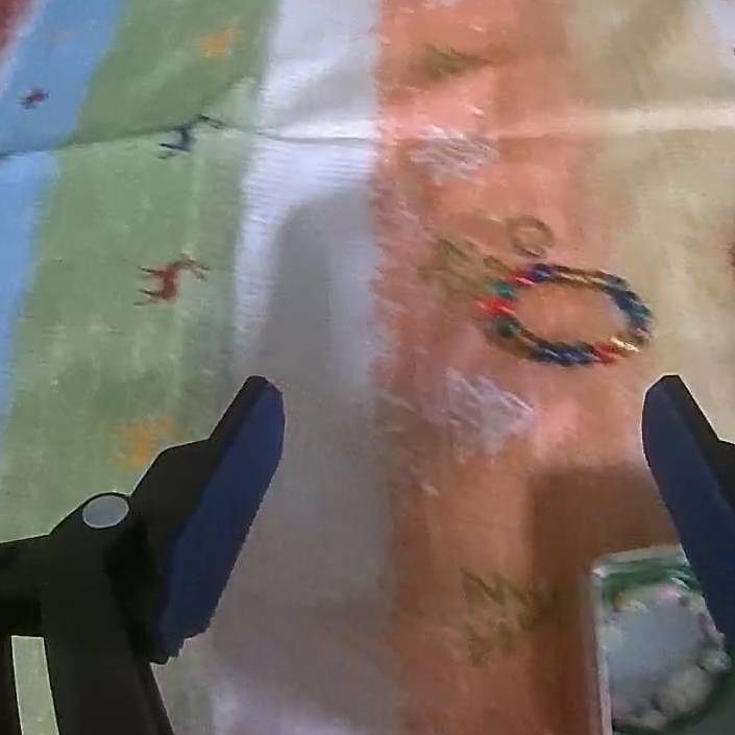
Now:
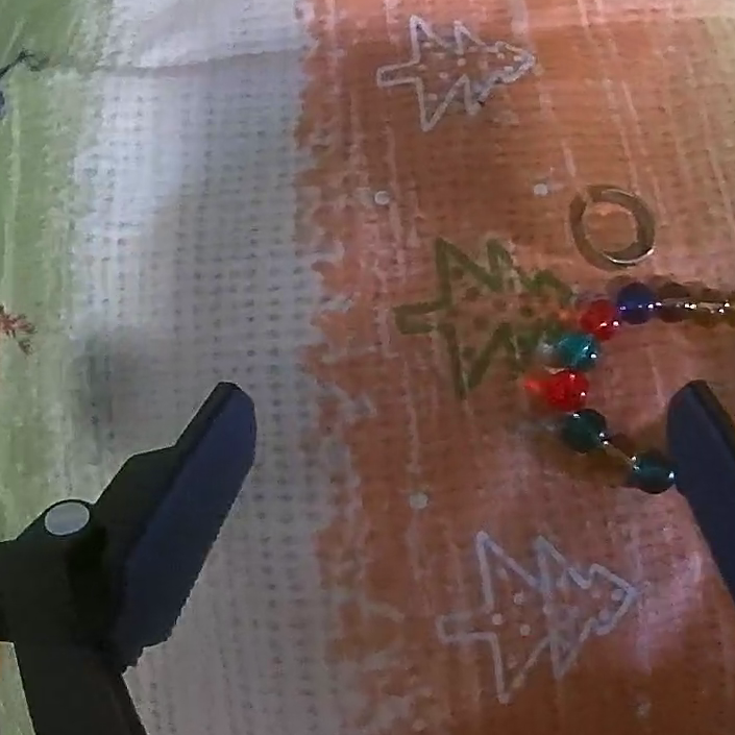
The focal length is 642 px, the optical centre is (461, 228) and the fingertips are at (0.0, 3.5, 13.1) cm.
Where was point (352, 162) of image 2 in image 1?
[397, 197]
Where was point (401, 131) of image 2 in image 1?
[424, 184]
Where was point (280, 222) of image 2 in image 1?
[359, 223]
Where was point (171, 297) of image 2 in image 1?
[297, 254]
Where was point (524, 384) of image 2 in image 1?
[479, 305]
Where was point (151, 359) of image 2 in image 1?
[283, 285]
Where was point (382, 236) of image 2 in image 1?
[411, 233]
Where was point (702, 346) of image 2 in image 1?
[574, 297]
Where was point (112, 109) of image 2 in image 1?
[264, 156]
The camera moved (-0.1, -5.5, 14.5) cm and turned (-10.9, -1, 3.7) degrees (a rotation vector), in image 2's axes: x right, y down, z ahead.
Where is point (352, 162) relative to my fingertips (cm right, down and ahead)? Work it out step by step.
In image 1: (397, 197)
Lens distortion: small
Without the rotation = (397, 197) rotated by (10.9, 1, -3.7) degrees = (401, 76)
Disparity in y = 76 − 162 = -86 px
Pixels from centre = 76 − 228 = -152 px
Depth = (focal length × move down − pixels from centre × move ahead) / disparity = (642 × (-5.5) − (-152) × 14.5) / (-86) = (-3531 − (-2204)) / (-86) = -1327 / (-86) = 15.4 cm
Right of the camera = (x − centre x) × depth / focal length = (352 − 461) × 15.4 / 642 = -2.6 cm
Down from the camera = (y − centre y) × depth / focal length = (162 − 228) × 15.4 / 642 = -1.6 cm
From the fingertips = (right, down, depth) − fingertips = (-2.6, -1.6, 15.4) − (0.0, 3.5, 13.1) = (-2.6, -5.1, 2.3) cm
Would the fingertips close on that exact spot? no
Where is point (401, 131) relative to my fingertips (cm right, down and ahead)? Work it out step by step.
In image 1: (424, 184)
Lens distortion: small
Without the rotation = (424, 184) rotated by (10.9, 1, -3.7) degrees = (427, 61)
Disparity in y = 61 − 131 = -70 px
Pixels from centre = 61 − 228 = -167 px
Depth = (focal length × move down − pixels from centre × move ahead) / disparity = (642 × (-5.5) − (-167) × 14.5) / (-70) = (-3531 − (-2421.5)) / (-70) = -1109.5 / (-70) = 15.8 cm
Right of the camera = (x − centre x) × depth / focal length = (401 − 461) × 15.8 / 642 = -1.5 cm
Down from the camera = (y − centre y) × depth / focal length = (131 − 228) × 15.8 / 642 = -2.4 cm
From the fingertips = (right, down, depth) − fingertips = (-1.5, -2.4, 15.8) − (0.0, 3.5, 13.1) = (-1.5, -5.9, 2.7) cm
Would the fingertips close on that exact spot? no
